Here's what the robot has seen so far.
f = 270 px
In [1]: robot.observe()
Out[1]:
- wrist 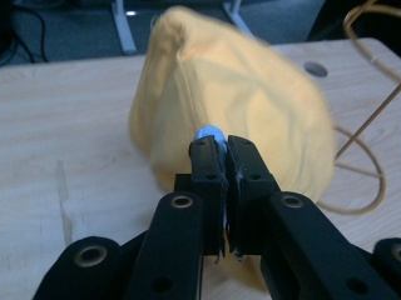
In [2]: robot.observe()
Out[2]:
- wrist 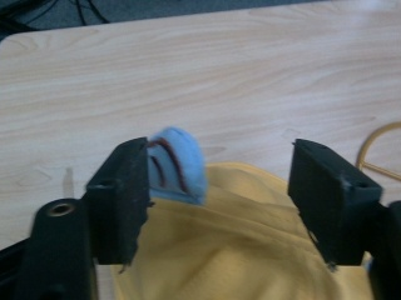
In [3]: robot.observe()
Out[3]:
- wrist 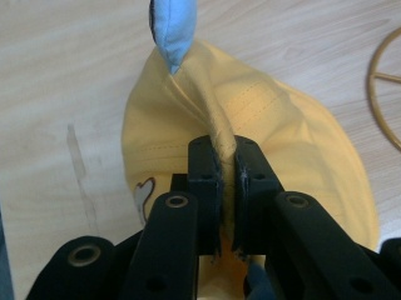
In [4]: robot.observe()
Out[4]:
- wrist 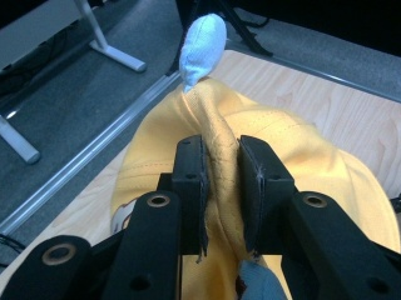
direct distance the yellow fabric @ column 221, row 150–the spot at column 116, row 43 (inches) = 72
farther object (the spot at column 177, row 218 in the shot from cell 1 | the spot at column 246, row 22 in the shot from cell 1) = spot at column 246, row 22 in the shot from cell 1
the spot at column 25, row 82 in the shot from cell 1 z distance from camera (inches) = 15
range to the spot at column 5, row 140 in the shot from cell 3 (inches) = 10
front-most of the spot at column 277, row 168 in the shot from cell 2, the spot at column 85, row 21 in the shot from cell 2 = spot at column 277, row 168 in the shot from cell 2
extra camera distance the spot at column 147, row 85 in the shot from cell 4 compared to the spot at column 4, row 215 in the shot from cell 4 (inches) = 13
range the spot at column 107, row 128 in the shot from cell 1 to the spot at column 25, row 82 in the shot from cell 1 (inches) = 6
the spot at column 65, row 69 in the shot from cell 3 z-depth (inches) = 11
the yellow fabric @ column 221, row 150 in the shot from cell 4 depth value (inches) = 4
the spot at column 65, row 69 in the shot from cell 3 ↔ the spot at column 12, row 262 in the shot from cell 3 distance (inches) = 7
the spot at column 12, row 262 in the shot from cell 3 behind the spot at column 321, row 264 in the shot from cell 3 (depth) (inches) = 7
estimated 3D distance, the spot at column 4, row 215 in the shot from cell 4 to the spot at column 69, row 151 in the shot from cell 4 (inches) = 15
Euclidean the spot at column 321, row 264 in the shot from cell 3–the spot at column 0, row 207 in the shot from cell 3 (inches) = 11
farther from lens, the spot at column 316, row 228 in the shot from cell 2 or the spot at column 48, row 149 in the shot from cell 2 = spot at column 48, row 149 in the shot from cell 2
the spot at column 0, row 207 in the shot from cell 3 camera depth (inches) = 10
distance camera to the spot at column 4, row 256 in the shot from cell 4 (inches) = 40
